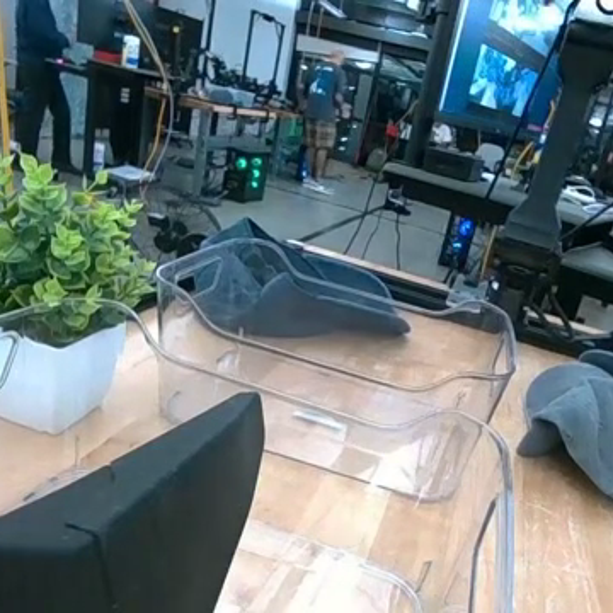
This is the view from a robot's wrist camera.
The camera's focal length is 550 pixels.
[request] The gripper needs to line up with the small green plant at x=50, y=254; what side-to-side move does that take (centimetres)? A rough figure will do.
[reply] It's 20 cm left.
